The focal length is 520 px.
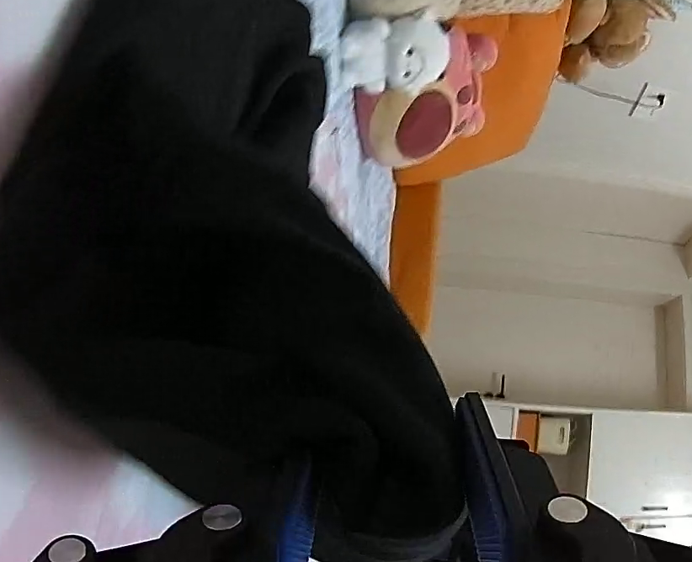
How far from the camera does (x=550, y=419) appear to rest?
84.63 inches

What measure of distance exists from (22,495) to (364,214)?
92.4cm

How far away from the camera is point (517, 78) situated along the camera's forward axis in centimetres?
106.7

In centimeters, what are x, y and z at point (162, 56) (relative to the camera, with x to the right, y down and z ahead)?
(-7.8, -9.3, 19.1)

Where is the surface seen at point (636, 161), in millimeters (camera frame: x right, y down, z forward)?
(1094, -463, 1705)

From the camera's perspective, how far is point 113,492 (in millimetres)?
205

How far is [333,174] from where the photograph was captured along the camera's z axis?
0.706 meters

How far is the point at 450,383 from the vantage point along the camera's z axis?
8.879ft

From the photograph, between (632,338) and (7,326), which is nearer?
(7,326)

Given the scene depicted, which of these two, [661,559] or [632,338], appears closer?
[661,559]

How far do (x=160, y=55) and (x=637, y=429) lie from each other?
2.442 m

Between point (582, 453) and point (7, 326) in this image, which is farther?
point (582, 453)

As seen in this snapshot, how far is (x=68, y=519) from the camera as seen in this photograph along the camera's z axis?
0.561 feet

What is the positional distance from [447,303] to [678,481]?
160.7cm

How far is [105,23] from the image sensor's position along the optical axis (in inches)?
6.45

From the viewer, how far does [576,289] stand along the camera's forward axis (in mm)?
2743

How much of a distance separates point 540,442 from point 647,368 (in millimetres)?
1032
